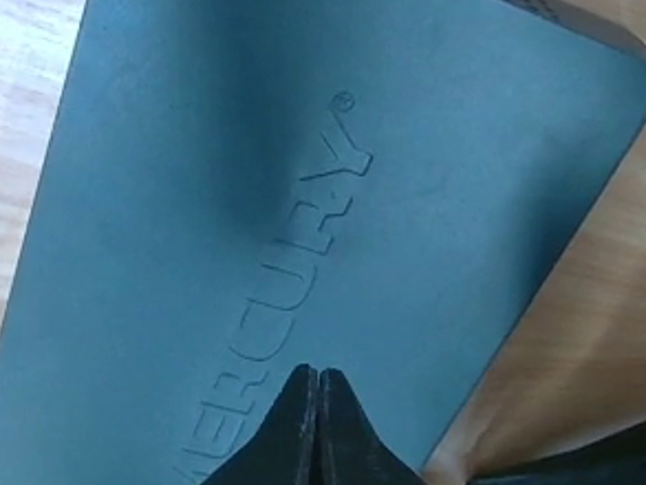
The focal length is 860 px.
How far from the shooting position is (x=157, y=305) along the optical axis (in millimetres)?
169

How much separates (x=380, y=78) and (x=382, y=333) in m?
0.056

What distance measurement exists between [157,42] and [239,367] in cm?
7.0

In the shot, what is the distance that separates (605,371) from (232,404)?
0.324ft

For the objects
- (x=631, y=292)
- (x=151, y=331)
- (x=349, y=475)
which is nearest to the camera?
(x=349, y=475)

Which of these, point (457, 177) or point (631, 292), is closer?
point (457, 177)

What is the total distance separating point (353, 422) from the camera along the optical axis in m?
0.117

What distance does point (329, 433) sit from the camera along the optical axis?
0.366 feet

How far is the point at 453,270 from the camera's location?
17.0 centimetres

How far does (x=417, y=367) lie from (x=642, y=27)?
0.083 meters

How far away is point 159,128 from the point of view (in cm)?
14.9

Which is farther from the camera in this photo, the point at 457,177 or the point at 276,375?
the point at 276,375

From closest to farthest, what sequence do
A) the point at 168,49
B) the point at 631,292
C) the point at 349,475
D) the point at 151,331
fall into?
the point at 349,475
the point at 168,49
the point at 151,331
the point at 631,292

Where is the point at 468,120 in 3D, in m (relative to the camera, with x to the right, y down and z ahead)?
(0.026, -0.022, 0.153)

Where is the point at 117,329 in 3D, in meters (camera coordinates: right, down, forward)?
(-0.041, 0.018, 0.172)

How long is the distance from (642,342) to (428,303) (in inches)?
2.90

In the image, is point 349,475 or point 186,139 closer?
point 349,475

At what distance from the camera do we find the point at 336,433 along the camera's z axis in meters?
0.111

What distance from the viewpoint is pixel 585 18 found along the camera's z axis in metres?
0.160

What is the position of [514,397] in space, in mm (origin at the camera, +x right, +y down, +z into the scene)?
(50, 41, 223)

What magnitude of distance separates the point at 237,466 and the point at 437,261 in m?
0.080

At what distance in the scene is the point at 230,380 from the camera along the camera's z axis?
0.181 m

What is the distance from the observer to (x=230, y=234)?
16.2cm
